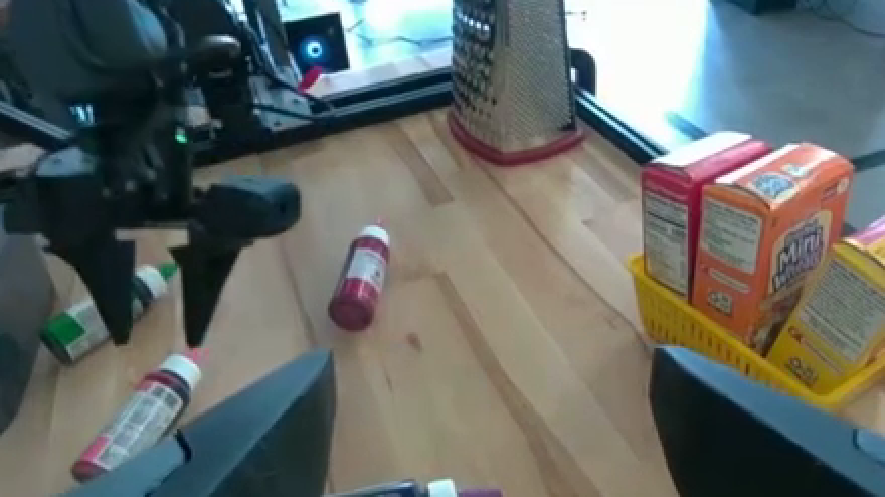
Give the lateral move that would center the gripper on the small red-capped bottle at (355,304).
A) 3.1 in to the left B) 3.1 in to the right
A
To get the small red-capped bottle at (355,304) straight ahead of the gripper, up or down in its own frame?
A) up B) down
B
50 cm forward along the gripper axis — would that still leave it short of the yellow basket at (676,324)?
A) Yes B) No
B
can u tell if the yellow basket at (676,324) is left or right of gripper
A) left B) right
B
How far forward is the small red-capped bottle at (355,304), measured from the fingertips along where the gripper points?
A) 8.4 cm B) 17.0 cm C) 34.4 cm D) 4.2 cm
C
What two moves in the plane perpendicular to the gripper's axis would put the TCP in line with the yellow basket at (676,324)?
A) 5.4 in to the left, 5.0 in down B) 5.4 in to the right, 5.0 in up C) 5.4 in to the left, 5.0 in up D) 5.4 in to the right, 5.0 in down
D
